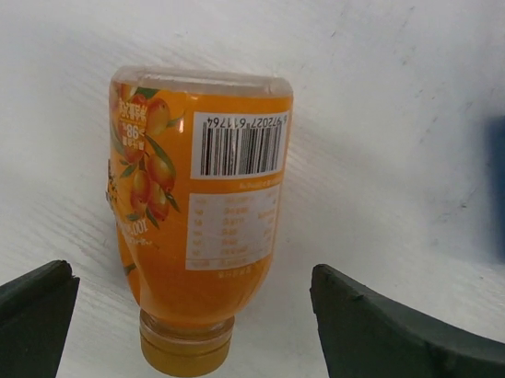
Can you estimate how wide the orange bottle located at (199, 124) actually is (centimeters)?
5.6 cm
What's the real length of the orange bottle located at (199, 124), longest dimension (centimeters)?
12.8 cm
